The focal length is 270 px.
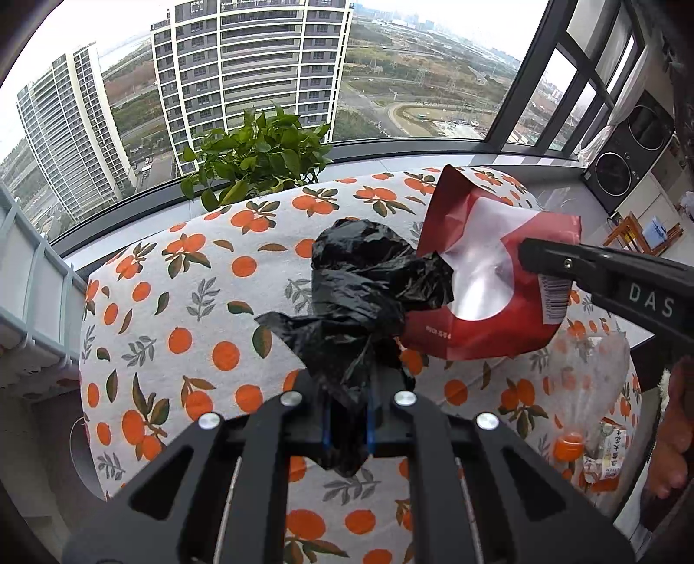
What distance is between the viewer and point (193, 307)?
0.18m

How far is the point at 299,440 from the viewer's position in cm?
6.7

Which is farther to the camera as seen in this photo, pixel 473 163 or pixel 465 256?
pixel 473 163

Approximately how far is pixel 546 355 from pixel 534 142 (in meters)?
2.25

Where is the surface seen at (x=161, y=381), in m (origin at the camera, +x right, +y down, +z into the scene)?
(-0.133, 0.070, 0.145)

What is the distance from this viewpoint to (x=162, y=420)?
13.1 centimetres

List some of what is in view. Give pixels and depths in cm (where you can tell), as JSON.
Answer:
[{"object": "worktop", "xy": [182, 312], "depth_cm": 17.4}, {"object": "orange cap", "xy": [569, 447]}, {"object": "crumpled black plastic bag", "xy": [364, 286], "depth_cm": 10.9}]

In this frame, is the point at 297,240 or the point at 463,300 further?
the point at 297,240

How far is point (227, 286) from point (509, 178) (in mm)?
442

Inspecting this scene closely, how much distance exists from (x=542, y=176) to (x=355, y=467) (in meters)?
2.45

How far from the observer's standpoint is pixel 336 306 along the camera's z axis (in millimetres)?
104

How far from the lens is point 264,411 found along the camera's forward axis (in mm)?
72

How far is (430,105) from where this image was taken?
3.498ft

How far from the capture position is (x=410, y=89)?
963mm

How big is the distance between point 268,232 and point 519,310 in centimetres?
20.8

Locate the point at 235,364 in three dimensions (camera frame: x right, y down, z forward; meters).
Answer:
(-0.077, 0.055, 0.162)

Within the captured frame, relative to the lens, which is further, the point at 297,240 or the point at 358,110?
the point at 358,110

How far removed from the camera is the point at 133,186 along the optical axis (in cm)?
74.5
